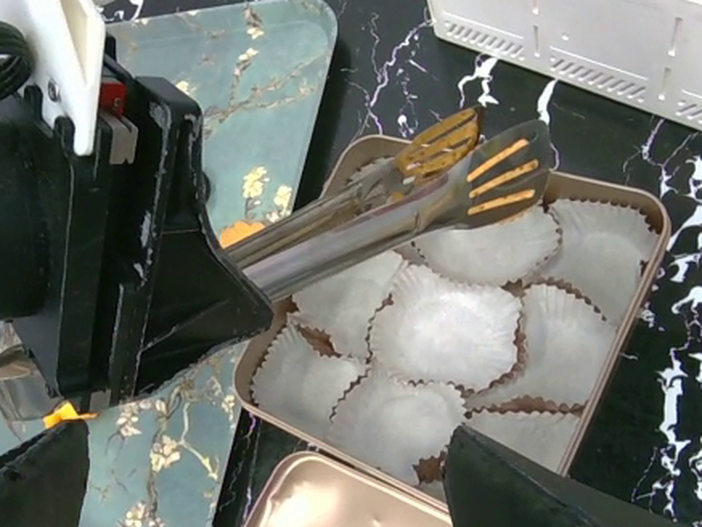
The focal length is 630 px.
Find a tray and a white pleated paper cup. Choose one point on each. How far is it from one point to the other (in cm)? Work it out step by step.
Tray: pixel (251, 61), depth ≈ 50.7 cm
White pleated paper cup: pixel (447, 331), depth ≈ 36.1 cm
Difference across the image ≈ 25.3 cm
Depth difference = 50.7 - 36.1 = 14.6 cm
Distance = √(difference across the image² + depth difference²) = √(25.3² + 14.6²) = 29.2 cm
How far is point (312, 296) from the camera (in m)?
0.393
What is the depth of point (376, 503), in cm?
37.1
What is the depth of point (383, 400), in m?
0.361
